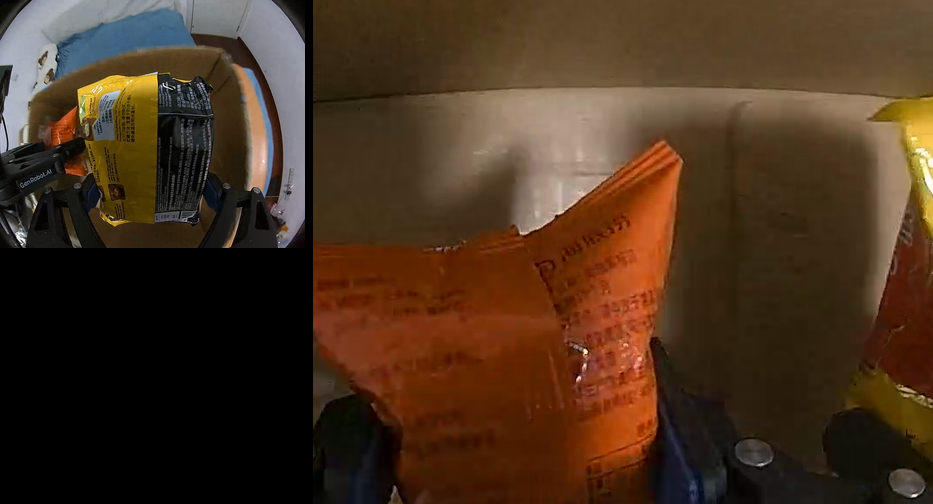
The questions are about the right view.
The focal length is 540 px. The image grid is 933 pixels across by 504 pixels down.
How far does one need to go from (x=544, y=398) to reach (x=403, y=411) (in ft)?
0.076

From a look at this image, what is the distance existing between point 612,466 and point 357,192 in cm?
11.5

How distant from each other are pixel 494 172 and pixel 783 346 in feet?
0.423

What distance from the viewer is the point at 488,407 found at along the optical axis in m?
0.082

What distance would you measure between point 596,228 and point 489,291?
0.071 ft

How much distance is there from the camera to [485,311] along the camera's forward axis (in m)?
0.082

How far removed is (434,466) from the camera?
8.1cm

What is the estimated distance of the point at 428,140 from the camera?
0.158 metres

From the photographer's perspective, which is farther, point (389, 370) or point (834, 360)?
point (834, 360)

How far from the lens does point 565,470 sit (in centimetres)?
8.7

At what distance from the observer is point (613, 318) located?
0.089 metres

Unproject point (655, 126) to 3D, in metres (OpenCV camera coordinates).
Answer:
(0.012, -0.043, 0.183)

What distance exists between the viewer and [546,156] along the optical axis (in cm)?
17.1

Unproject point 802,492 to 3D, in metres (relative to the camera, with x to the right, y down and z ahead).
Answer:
(0.028, 0.036, 0.072)

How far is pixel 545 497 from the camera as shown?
0.087 meters

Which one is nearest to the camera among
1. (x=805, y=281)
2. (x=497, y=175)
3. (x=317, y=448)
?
(x=317, y=448)

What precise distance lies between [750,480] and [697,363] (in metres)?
0.117

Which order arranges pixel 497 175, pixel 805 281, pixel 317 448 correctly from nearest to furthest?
pixel 317 448 → pixel 497 175 → pixel 805 281

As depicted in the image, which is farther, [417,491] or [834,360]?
[834,360]

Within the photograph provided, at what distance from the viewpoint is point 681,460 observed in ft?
0.270

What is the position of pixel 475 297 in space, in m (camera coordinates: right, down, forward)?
(-0.023, 0.008, 0.084)

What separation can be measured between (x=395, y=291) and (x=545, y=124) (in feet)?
0.336
